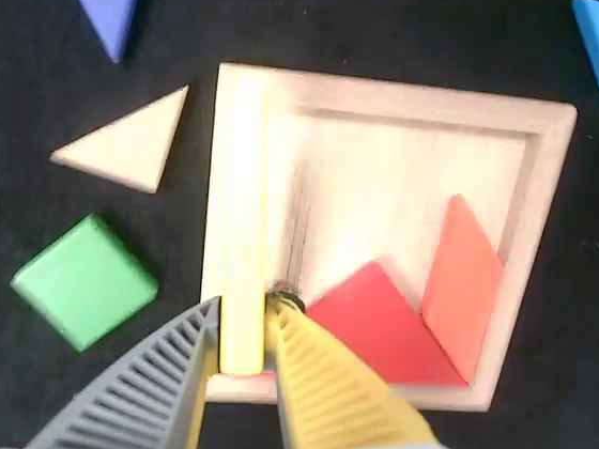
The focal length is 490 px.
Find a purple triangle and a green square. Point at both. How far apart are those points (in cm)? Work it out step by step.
Purple triangle: pixel (109, 10), depth ≈ 14.9 cm
Green square: pixel (85, 278), depth ≈ 17.2 cm
Difference across the image ≈ 8.5 cm
Depth difference = 17.2 - 14.9 = 2.3 cm
Straight-line distance = sqrt(difference across the image^2 + depth difference^2) = sqrt(8.5^2 + 2.3^2) = 8.8 cm
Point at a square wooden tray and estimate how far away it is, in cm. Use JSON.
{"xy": [397, 103], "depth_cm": 16.1}
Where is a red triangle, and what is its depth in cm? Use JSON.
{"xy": [369, 331], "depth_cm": 18.5}
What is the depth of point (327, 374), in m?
0.102
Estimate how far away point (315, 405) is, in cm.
9.3
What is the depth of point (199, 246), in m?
0.175
